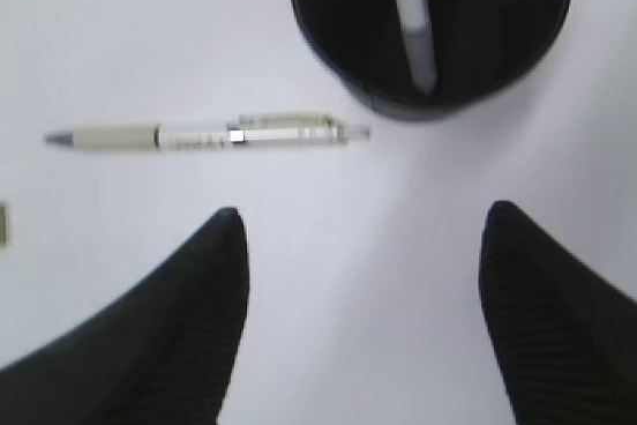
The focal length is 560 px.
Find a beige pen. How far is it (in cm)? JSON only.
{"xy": [208, 136], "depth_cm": 25.8}
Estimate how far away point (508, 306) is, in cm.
10.3
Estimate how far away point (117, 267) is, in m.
0.26
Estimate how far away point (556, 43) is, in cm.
25.4
